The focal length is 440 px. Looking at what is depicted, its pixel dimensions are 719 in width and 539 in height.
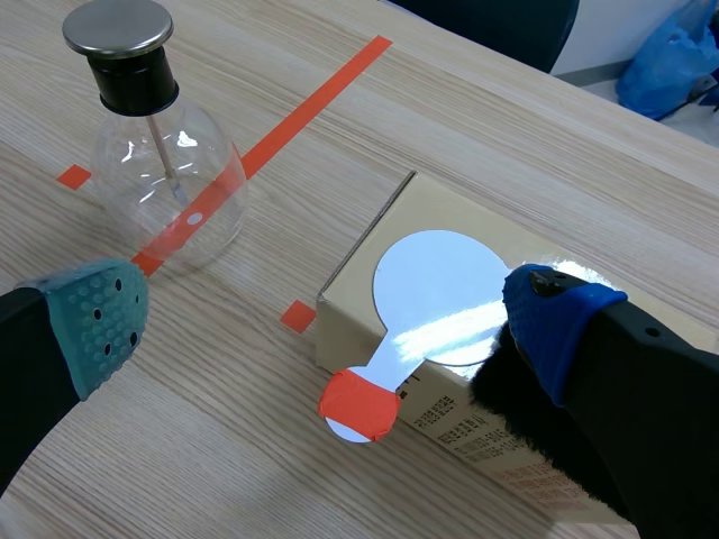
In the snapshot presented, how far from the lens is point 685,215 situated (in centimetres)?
38.8

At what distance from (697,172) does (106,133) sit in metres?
0.50

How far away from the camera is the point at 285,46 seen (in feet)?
1.52

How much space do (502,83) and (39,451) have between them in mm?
494

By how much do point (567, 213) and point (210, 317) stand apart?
30.1 centimetres

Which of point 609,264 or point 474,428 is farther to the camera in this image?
point 609,264

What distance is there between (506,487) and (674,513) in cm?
21.9

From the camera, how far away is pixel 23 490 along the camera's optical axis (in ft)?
0.79

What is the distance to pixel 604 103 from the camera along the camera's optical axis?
45.6cm

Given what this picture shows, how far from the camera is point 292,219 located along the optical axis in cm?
34.9

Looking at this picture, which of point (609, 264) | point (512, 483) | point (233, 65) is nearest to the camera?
point (512, 483)

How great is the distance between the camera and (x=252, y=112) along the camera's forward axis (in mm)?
407

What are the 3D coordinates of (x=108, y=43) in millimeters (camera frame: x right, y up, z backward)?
(-121, 105, -204)

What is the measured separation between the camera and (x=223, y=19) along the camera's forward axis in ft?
1.57

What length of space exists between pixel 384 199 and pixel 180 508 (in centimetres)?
25.7

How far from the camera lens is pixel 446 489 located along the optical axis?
0.849 feet

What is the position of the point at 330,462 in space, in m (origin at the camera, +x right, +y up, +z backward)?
(-0.021, -0.117, -0.261)

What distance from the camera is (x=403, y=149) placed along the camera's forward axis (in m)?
0.40

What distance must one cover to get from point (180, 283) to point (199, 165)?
0.09 meters

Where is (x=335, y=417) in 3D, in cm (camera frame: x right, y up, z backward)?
(-1.2, -6.0, -17.6)

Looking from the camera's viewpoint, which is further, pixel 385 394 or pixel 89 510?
pixel 89 510

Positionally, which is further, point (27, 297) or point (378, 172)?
point (378, 172)

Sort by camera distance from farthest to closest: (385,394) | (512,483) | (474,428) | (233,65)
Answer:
(233,65) → (512,483) → (474,428) → (385,394)
